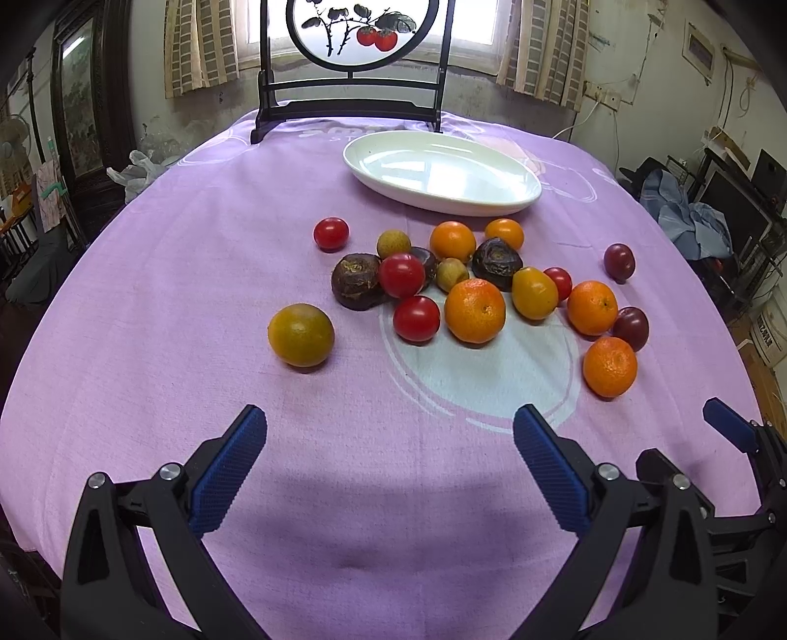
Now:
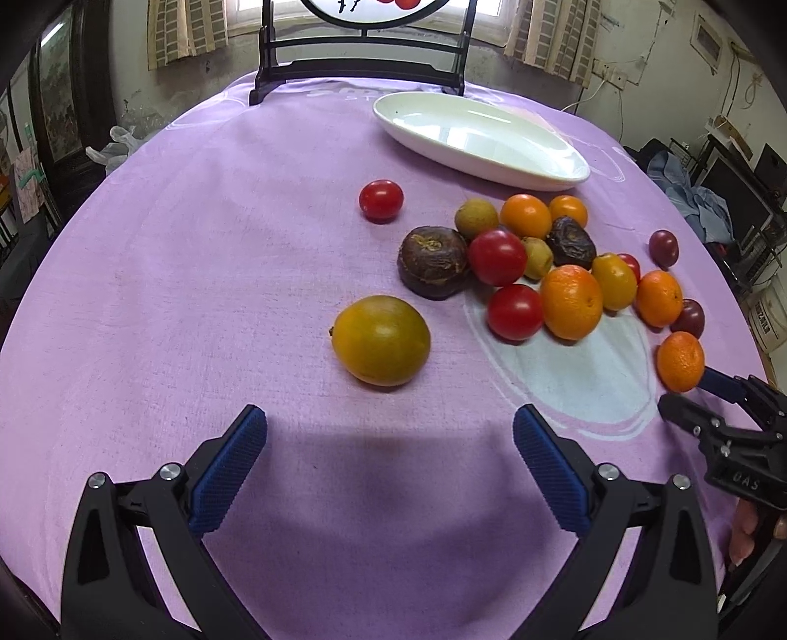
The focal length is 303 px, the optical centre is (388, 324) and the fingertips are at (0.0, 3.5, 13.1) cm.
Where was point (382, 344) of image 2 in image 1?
[291, 334]
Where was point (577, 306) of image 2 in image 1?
[470, 313]
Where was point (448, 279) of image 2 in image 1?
[362, 293]
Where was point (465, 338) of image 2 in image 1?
[374, 340]
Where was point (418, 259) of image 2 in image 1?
[341, 279]
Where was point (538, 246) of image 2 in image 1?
[453, 265]
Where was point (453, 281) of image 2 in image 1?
[369, 295]
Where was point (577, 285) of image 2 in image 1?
[471, 295]
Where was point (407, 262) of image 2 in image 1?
[334, 281]
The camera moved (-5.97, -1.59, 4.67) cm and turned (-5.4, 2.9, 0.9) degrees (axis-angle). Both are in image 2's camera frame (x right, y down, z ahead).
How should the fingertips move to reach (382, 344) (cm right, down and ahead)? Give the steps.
Same point in image 1: (291, 334)
Lens distortion: small
With the camera's turn undone = (291, 334) rotated by (5.4, -2.9, -0.9) degrees = (274, 307)
Parallax in x = 274 - 382 = -108 px
Pixels from centre = 274 - 388 = -114 px
Depth = (focal length × move right - pixels from centre × move ahead) / parallax = (303 × (-5.97) - (-114) × 4.67) / (-108) = (-1808.91 - (-532.38)) / (-108) = -1276.53 / (-108) = 11.8 cm
Right of the camera = (x - centre x) × depth / focal length = (382 - 388) × 11.8 / 303 = -0.2 cm
Down from the camera = (y - centre y) × depth / focal length = (344 - 324) × 11.8 / 303 = 0.8 cm
Offset = (right, down, depth) - fingertips = (-0.2, 0.8, 11.8) - (0.0, 3.5, 13.1) = (-0.2, -2.7, -1.3) cm
Would the fingertips close on that exact spot? no
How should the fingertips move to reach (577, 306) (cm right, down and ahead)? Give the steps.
Same point in image 1: (470, 313)
Lens distortion: too large to triangulate
Estimated depth ≈ 14.1 cm
Right of the camera ≈ 10.2 cm
Down from the camera ≈ -1.0 cm
Offset = (right, down, depth) - fingertips = (10.2, -1.0, 14.1) - (0.0, 3.5, 13.1) = (10.2, -4.5, 1.0) cm
Would the fingertips close on that exact spot? no
